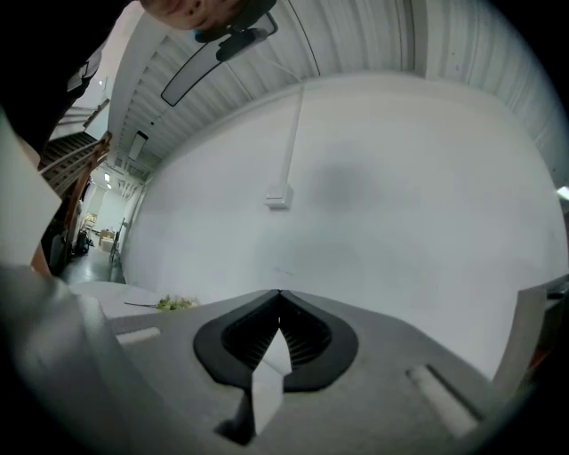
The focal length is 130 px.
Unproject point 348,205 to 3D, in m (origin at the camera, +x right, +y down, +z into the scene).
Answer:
(0.210, -0.058, 0.382)

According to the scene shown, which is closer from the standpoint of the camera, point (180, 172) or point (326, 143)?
point (326, 143)

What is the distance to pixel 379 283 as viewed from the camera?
28.6 centimetres

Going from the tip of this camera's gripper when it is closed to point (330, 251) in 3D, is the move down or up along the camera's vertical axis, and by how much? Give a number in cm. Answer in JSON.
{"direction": "down", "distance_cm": 2.6}

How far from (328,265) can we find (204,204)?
0.735m

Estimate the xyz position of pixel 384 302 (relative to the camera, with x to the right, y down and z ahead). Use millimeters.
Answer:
(268, 202, 265)

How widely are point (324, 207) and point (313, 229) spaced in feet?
0.265

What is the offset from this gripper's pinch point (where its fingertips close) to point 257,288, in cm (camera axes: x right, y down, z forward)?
(-7.3, 16.5, 32.1)

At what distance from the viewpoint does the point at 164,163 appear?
6.316ft

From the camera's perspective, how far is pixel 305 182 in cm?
47.4

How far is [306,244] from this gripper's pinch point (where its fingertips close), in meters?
0.310

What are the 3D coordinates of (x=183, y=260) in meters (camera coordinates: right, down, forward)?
(-0.569, 0.212, 0.666)

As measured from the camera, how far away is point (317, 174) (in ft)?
1.515

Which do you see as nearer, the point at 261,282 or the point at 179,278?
the point at 261,282

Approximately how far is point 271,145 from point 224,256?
586mm

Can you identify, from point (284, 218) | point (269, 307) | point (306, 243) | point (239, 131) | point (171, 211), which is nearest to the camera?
point (269, 307)

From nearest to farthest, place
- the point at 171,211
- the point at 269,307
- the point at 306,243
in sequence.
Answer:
the point at 269,307
the point at 306,243
the point at 171,211

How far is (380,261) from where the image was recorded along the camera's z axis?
30.1 cm

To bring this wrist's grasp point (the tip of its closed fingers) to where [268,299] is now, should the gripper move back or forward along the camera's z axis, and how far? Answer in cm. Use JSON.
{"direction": "back", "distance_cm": 2.0}

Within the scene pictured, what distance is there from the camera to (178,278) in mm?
647

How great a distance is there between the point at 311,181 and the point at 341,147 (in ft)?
0.628

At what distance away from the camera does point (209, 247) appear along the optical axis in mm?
594

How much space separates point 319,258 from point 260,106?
1.243 metres

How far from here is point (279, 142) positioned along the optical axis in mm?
610

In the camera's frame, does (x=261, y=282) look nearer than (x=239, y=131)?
Yes

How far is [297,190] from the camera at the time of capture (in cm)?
47.8

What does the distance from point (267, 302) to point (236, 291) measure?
0.455 metres
